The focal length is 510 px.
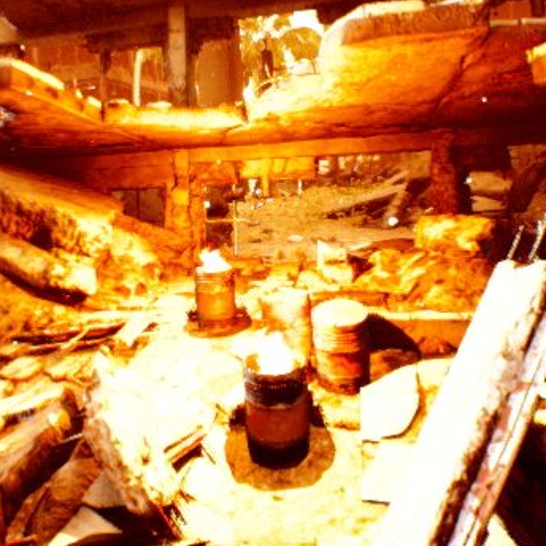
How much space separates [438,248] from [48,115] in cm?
585

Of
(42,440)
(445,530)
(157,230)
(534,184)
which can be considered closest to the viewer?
(445,530)

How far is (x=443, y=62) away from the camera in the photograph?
17.8ft

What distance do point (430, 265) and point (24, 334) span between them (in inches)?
234

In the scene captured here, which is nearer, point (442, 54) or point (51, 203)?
point (442, 54)

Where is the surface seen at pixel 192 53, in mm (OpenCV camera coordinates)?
(-1693, -4630, 10027)

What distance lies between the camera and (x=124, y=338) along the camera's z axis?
5629mm

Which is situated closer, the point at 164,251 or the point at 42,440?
the point at 42,440

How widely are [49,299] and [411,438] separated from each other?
5.74 metres

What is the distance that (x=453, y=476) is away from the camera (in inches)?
87.6

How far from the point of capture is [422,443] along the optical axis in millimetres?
2500

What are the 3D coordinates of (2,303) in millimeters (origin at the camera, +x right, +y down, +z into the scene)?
(-4094, 436, 7481)

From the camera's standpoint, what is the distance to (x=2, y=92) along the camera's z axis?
18.5 ft

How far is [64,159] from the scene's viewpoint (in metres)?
10.5

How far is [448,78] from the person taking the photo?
6.01m

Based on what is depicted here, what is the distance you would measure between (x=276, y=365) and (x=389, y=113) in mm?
4725

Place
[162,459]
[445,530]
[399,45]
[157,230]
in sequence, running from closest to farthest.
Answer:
[445,530], [162,459], [399,45], [157,230]

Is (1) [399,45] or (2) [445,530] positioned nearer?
(2) [445,530]

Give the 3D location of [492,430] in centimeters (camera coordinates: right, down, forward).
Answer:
(87, 61, 222)

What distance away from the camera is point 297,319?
17.6ft

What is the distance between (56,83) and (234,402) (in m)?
4.61

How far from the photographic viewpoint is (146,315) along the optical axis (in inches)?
266

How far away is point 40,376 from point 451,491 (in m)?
5.28
